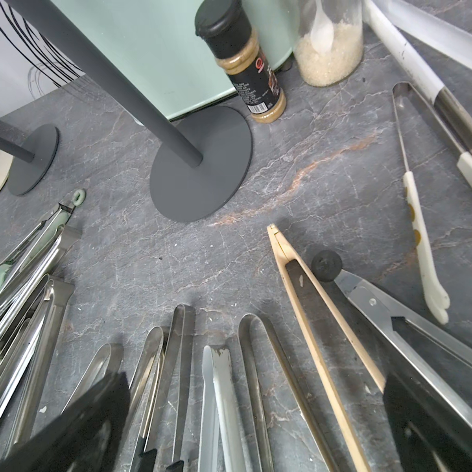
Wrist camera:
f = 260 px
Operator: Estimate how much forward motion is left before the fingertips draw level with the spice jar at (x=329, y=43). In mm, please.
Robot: Around 211 millimeters
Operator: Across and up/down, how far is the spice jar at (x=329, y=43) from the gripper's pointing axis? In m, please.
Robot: Right by 0.062 meters and up by 0.124 meters
